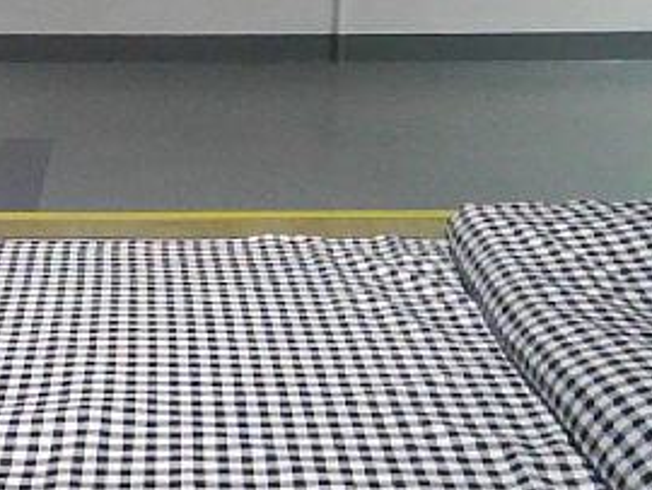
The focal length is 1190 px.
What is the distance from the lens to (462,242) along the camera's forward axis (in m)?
1.432

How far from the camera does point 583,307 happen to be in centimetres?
121.8

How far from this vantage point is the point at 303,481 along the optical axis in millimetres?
994

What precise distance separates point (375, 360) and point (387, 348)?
3.1 cm

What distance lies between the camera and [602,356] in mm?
1108

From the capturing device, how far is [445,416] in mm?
1111

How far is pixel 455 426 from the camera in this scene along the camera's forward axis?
3.599 ft

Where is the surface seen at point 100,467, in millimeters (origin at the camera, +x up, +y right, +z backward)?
(-189, -191, -994)

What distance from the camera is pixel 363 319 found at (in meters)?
1.304

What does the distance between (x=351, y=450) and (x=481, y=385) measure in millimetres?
184

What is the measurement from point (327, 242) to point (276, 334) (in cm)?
27.7

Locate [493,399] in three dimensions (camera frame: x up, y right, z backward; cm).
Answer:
(-14.7, 15.8, -114.4)

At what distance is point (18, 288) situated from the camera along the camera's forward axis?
4.420ft

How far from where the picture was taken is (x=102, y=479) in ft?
3.207

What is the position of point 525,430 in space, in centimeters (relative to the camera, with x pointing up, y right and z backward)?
(-16.8, 17.8, -108.9)

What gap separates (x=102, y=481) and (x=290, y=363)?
0.929ft
